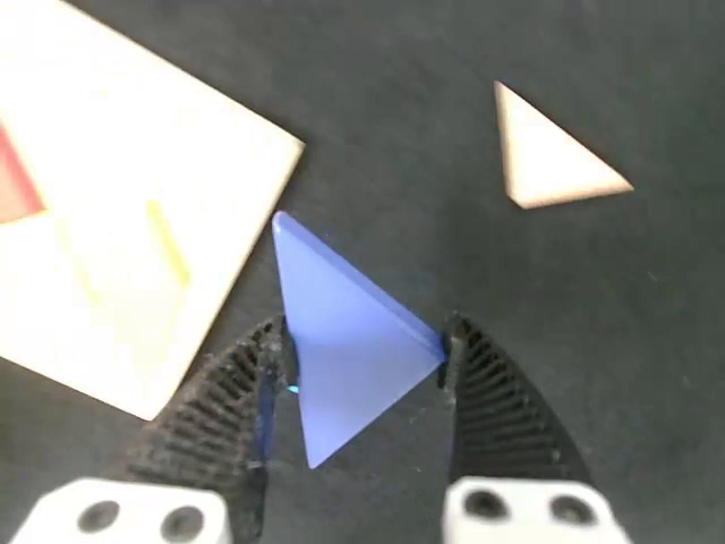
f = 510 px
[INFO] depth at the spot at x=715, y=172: 18.0 cm
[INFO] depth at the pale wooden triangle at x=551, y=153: 17.3 cm
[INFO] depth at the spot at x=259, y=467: 8.9 cm
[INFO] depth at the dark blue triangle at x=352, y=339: 12.3 cm
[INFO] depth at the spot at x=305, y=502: 23.1 cm
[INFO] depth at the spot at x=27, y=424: 20.4 cm
